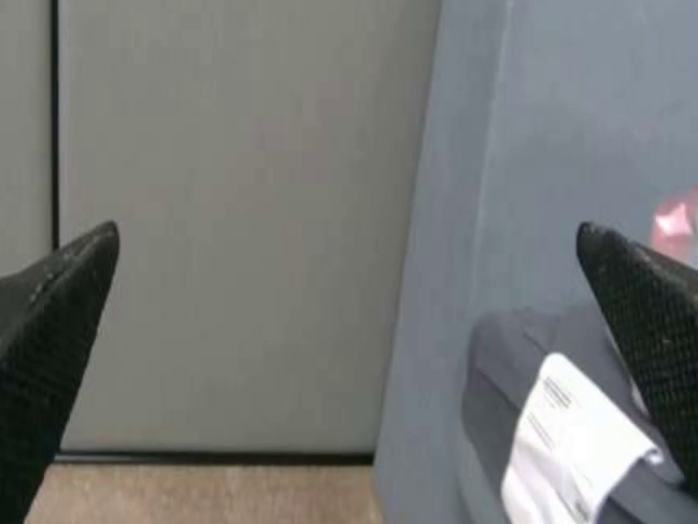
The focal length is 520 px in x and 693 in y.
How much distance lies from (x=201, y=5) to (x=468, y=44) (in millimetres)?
269

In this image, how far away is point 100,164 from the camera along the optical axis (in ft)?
1.77

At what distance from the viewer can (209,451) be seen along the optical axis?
693mm

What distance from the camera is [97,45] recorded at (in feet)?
1.64

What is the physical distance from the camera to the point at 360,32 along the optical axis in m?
0.57

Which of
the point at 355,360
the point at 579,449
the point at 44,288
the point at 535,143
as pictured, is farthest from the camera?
the point at 355,360

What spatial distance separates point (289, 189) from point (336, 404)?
24.2cm

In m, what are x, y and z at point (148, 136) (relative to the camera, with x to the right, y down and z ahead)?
(-0.217, -0.102, 0.544)

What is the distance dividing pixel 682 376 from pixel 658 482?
0.21 meters

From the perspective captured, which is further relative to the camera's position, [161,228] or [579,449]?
[161,228]

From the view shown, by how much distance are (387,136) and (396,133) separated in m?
0.01

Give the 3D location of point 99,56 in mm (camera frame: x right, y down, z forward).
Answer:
(-255, -157, 503)

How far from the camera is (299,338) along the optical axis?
0.68 m

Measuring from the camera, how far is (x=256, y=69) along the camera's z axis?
0.55 m

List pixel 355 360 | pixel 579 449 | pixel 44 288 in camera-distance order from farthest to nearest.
pixel 355 360
pixel 579 449
pixel 44 288

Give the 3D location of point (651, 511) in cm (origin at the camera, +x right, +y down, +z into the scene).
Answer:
(14.5, 9.0, 26.9)

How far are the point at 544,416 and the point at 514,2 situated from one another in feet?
0.88

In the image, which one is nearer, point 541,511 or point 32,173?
point 541,511

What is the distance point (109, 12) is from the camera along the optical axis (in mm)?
492

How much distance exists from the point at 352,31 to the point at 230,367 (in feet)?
1.14

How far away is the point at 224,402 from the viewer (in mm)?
682

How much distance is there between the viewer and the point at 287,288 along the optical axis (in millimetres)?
652

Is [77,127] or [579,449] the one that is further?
[77,127]
